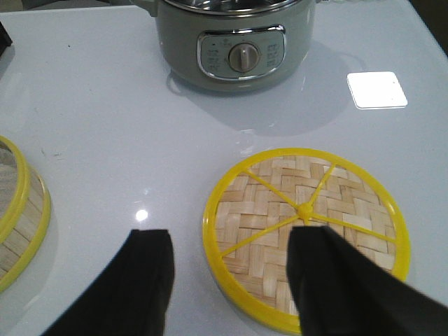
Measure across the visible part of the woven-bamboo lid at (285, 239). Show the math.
Real size: about 21.9 cm
Edges: (214, 276), (384, 188)
Size in the image = sqrt((384 - 214)^2 + (276 - 188)^2) = 191 px
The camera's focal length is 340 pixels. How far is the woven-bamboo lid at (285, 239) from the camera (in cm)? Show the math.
Depth = focal length * real size / size in the image = 340 * 21.9 / 191 = 39.0 cm
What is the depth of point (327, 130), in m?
0.490
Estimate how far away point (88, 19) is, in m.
0.693
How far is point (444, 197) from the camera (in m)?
0.418
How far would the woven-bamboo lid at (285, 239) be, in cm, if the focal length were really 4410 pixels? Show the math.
Depth = focal length * real size / size in the image = 4410 * 21.9 / 191 = 505.6 cm
